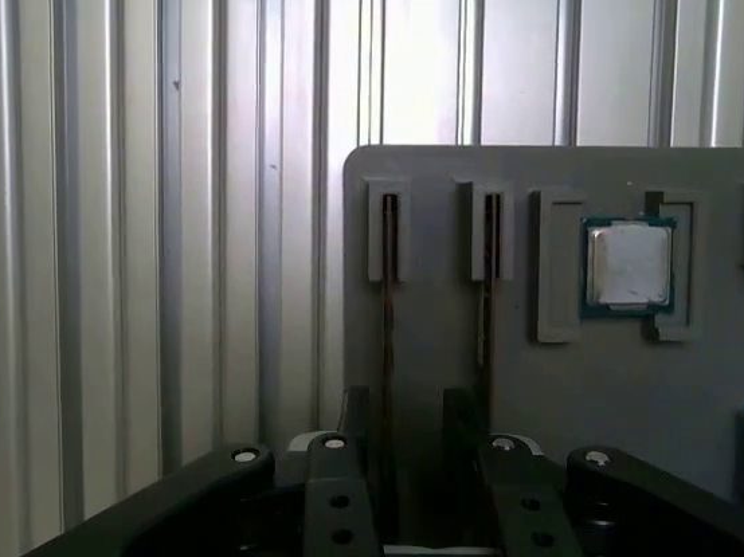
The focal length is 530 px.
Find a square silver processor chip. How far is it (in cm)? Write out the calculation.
Location: (627, 251)
Edges: (629, 222), (629, 308)
Span in the image = 308 − 222 = 86 px
True span ≈ 3.2 cm
Depth = focal length × true span ÷ span in the image = 530 × 3.2 ÷ 86 = 19.7 cm
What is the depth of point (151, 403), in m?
0.213
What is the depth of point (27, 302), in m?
0.208
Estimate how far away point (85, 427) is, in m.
0.213
